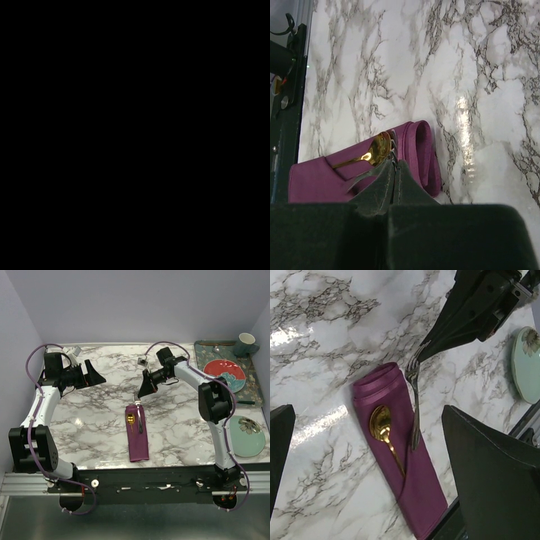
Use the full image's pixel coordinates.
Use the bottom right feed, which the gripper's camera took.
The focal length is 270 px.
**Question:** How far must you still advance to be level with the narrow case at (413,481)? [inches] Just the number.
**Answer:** 2.3

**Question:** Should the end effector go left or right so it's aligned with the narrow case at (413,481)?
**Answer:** right

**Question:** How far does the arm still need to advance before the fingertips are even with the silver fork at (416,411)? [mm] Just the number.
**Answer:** 139

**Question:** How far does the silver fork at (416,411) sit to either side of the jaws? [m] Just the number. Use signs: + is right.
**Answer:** 0.065

